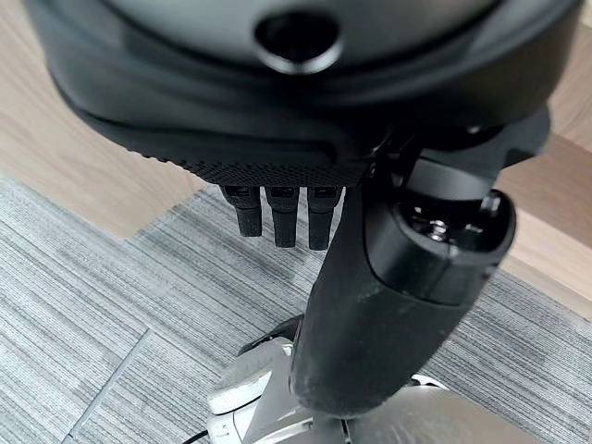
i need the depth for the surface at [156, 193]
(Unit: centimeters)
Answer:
54.4 centimeters
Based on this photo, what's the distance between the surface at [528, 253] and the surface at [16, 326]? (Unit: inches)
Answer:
39.8 inches
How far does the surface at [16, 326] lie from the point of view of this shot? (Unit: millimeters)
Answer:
552 millimeters
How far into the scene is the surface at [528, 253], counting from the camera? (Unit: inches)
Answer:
21.0 inches
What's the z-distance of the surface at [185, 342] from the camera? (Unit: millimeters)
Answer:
550 millimeters
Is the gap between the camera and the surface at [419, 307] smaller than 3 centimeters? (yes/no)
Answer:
no
